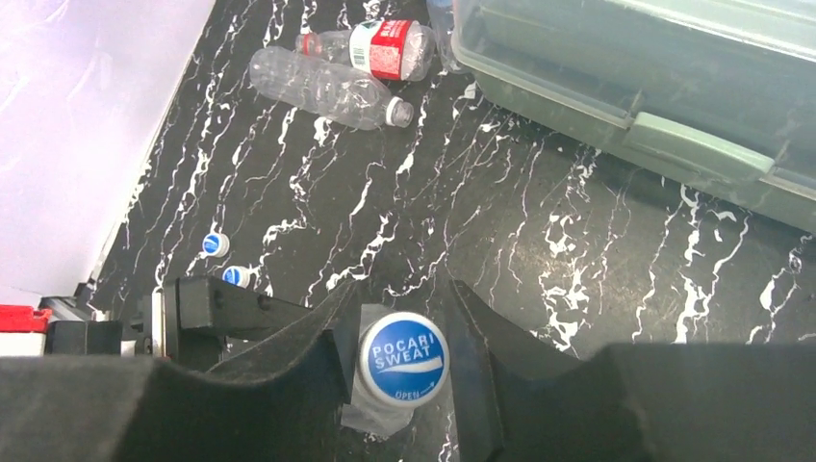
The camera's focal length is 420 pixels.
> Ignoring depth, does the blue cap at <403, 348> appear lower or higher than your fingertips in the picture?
Lower.
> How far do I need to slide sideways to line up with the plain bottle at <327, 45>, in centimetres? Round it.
Left: 9 centimetres.
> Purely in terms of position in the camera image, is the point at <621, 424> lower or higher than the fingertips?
Lower.
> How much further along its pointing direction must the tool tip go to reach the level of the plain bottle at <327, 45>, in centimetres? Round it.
40 centimetres.
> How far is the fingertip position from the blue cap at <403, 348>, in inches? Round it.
1 inch.
